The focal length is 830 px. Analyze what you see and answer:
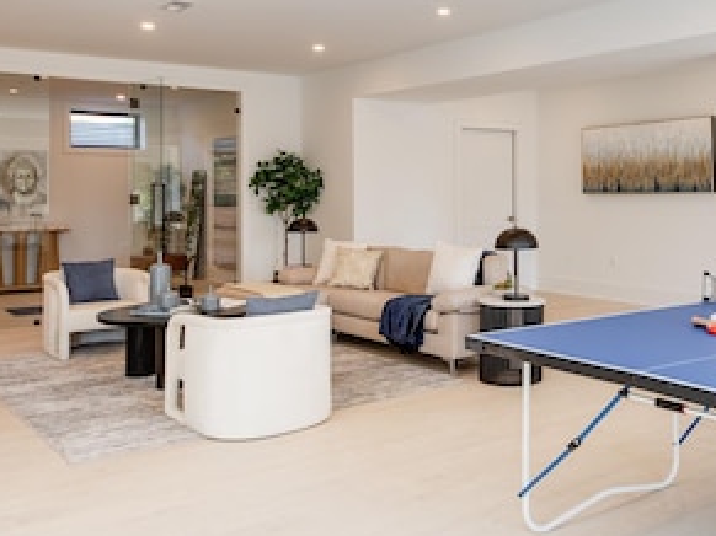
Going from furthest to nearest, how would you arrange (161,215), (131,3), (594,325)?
(161,215) → (131,3) → (594,325)

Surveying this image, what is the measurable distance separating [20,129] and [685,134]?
912cm

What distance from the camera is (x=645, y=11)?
18.7 feet

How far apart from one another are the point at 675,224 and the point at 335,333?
3894 mm

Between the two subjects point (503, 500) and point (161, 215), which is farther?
point (161, 215)

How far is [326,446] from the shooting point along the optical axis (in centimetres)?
446

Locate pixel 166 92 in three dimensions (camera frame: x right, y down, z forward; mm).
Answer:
(-2346, -2241, 10822)

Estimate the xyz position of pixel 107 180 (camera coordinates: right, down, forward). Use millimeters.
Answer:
(-3513, -1304, 12658)

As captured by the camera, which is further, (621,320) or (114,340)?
(114,340)

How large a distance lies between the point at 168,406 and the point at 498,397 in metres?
1.97

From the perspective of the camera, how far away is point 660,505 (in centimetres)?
335

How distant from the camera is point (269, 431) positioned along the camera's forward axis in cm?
468

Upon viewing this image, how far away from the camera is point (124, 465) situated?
14.2ft

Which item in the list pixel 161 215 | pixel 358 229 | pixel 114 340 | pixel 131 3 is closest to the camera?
pixel 131 3

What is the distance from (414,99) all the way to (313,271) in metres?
2.56

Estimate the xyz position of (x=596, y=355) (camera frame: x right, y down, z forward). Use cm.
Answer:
(77, 28, 261)

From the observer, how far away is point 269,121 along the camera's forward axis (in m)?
10.2

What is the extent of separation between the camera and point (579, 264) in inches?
390

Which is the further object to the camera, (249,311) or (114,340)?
(114,340)

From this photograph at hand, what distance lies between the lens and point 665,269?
872 centimetres

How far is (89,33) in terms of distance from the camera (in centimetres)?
782

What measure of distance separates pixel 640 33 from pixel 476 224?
464cm

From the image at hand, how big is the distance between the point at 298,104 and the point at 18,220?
4561 millimetres
